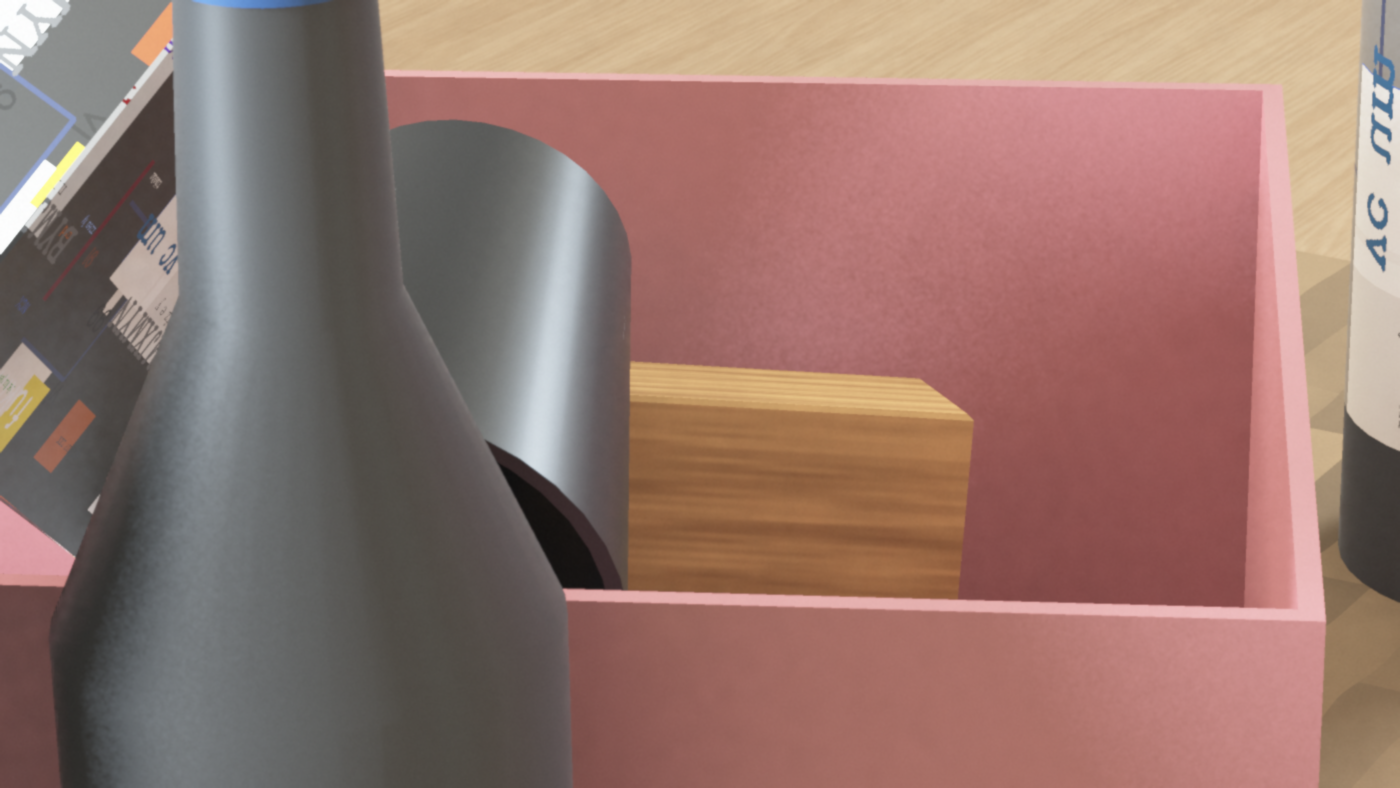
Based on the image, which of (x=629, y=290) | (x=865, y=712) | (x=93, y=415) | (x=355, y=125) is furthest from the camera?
(x=93, y=415)

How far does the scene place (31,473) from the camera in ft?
2.74

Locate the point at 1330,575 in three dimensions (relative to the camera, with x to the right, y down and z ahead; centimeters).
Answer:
(15.7, 4.5, 108.5)

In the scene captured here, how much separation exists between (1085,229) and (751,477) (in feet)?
0.48

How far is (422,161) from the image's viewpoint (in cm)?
75.8

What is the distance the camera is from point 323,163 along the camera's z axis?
0.60 meters

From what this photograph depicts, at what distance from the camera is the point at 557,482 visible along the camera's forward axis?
698 millimetres

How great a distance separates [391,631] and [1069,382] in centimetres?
35.1

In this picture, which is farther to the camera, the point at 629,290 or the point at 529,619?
the point at 629,290

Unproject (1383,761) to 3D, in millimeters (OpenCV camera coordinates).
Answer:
(156, 84, 993)

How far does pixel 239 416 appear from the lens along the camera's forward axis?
0.61 metres

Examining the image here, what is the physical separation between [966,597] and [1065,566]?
2.3 centimetres

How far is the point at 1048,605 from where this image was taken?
26.62 inches

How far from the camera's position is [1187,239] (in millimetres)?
919

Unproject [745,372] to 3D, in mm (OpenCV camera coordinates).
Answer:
(9, -4, 841)

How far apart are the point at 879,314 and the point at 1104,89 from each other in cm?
7.0

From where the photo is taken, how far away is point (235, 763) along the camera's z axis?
0.61 metres

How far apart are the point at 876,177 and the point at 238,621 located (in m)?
0.34

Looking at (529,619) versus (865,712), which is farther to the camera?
(865,712)

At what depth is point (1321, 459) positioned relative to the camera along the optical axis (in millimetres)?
1152

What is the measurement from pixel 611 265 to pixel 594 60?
11.976ft

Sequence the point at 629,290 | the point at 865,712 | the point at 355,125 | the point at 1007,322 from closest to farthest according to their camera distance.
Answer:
1. the point at 355,125
2. the point at 865,712
3. the point at 629,290
4. the point at 1007,322

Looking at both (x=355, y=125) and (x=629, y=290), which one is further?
(x=629, y=290)
